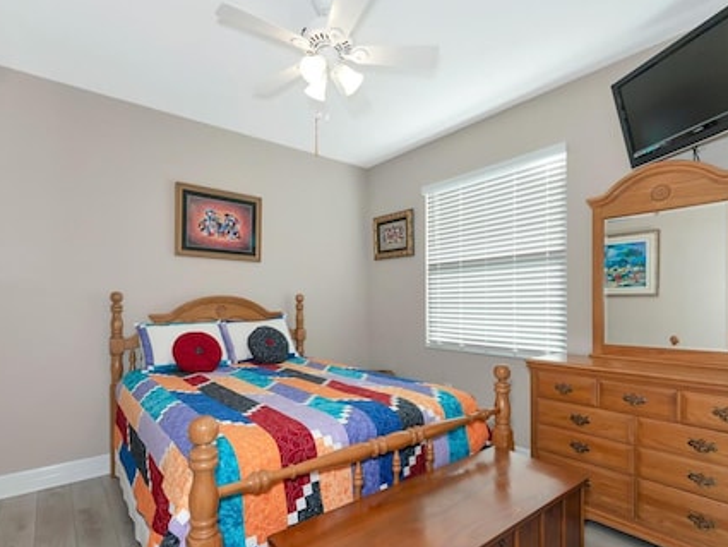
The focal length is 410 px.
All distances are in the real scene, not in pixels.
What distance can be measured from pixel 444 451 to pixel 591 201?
1.83m

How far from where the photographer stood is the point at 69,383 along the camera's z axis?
2.70 m

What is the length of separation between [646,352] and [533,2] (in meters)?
1.95

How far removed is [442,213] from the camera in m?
3.82

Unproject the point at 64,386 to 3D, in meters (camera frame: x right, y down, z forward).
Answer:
(-2.07, 0.79, 2.67)

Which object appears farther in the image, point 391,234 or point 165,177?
point 391,234

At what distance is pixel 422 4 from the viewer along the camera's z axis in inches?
87.4

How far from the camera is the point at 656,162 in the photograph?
245 cm

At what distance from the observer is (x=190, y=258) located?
10.9ft

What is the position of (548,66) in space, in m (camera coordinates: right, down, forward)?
(1.16, -1.29, 2.79)

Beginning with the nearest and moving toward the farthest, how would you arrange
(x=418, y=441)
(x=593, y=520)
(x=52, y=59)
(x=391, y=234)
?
1. (x=418, y=441)
2. (x=593, y=520)
3. (x=52, y=59)
4. (x=391, y=234)

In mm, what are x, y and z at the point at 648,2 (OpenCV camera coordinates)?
(1412, -1336, 2261)

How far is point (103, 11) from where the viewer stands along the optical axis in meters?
2.19

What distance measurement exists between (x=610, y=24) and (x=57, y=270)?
368 cm

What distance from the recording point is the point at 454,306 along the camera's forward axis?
3.67m

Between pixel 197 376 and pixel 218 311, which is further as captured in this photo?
pixel 218 311

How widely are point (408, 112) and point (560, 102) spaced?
107 cm

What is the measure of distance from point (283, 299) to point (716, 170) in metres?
3.14

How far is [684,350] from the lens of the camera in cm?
223

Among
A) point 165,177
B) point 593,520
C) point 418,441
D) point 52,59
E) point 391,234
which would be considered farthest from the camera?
point 391,234

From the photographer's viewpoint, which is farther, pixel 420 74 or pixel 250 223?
pixel 250 223

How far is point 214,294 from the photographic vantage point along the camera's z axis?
3.43 metres

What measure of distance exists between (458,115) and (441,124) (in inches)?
7.2
